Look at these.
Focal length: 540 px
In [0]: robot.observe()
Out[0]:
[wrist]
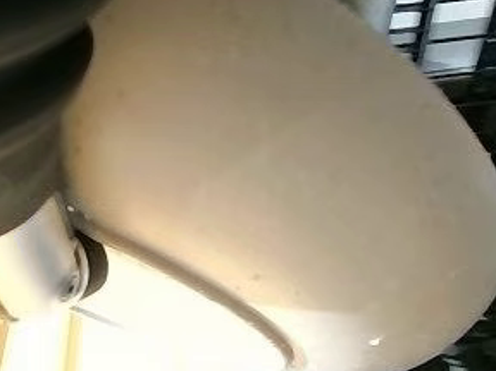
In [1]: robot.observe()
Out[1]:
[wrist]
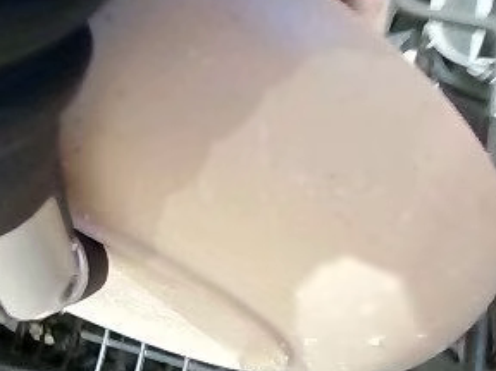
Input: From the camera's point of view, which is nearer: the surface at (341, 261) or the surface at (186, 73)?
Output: The surface at (186, 73)
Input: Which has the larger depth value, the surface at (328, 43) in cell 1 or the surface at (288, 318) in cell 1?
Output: The surface at (288, 318) in cell 1
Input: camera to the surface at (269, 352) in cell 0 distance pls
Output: 12.3 cm
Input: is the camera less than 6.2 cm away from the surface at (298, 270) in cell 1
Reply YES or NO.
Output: NO
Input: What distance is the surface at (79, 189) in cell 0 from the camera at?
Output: 10.0 cm
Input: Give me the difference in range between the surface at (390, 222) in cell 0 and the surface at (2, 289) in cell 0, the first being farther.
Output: 3.1 cm
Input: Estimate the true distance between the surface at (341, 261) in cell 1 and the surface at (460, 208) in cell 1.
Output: 2.8 cm
